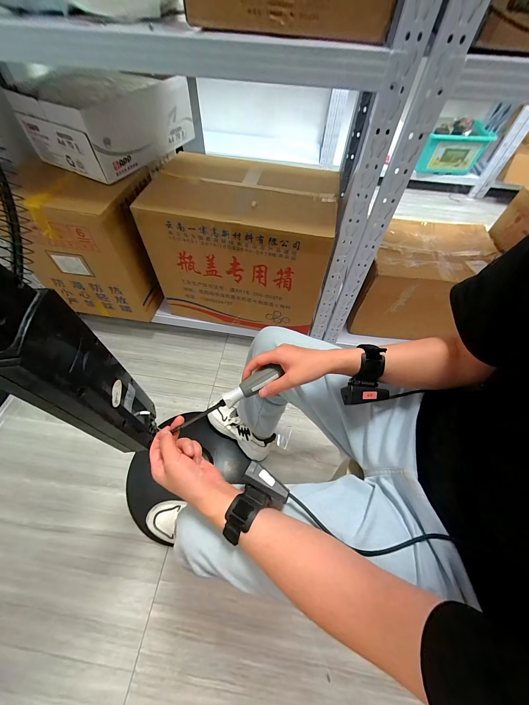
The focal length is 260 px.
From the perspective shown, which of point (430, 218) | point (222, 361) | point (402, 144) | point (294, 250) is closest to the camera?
point (402, 144)

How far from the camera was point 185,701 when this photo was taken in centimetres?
64.1

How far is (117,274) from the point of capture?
0.957 meters

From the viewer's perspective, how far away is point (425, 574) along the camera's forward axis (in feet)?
1.056

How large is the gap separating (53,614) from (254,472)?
858 mm

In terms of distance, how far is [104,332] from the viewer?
1300mm

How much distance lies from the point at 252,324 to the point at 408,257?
60.8 centimetres

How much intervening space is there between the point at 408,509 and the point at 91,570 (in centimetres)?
91.7

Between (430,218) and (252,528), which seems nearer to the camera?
(252,528)

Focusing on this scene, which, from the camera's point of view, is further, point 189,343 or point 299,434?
point 189,343

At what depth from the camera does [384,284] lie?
87.2 cm

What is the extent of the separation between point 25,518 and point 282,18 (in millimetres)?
1404

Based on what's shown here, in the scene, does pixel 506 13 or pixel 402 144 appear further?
pixel 402 144

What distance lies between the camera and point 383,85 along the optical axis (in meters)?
0.456

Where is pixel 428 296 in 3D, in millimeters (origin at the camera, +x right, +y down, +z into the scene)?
(547, -188, 877)

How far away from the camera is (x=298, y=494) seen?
16.37 inches

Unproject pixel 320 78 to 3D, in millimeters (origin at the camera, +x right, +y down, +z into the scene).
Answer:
(102, -498, 479)

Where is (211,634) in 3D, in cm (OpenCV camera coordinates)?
(-14.1, 75.1, 70.2)

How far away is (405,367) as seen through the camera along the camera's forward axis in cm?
40.9

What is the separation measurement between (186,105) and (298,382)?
3.954 feet

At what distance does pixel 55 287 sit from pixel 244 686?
1386 mm

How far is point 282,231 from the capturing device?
2.347ft

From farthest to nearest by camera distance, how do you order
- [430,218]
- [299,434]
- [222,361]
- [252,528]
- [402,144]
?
[430,218], [222,361], [299,434], [402,144], [252,528]
